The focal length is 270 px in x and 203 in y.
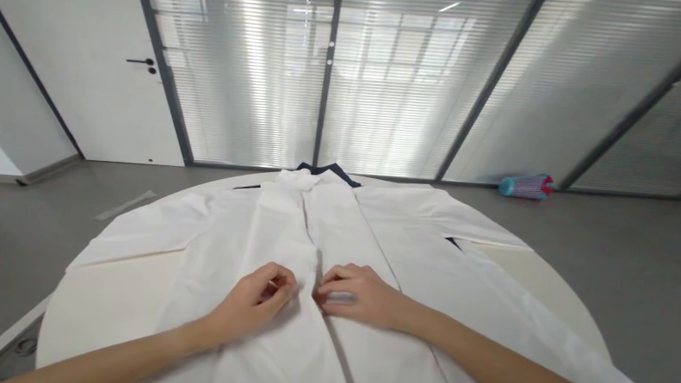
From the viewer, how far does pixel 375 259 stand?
45.3cm

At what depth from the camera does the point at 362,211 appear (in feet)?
1.966

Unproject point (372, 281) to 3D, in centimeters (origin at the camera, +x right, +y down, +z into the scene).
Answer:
(3.7, 14.4, 32.4)

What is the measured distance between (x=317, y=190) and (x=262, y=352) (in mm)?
435

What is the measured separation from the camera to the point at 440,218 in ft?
2.015

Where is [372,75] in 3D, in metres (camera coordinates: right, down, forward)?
(0.662, -3.455, 6.727)

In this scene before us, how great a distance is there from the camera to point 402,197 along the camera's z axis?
2.191 feet

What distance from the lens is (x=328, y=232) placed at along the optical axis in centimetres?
50.4

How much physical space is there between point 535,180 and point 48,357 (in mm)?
2960

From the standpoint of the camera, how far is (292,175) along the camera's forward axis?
2.194 feet

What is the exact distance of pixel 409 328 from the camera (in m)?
0.309

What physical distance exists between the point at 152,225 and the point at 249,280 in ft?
1.024

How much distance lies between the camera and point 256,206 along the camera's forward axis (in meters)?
0.548

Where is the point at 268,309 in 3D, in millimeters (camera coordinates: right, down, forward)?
(-81, 177, 286)

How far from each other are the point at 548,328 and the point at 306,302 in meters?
0.329

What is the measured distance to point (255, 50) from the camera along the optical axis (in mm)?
3436
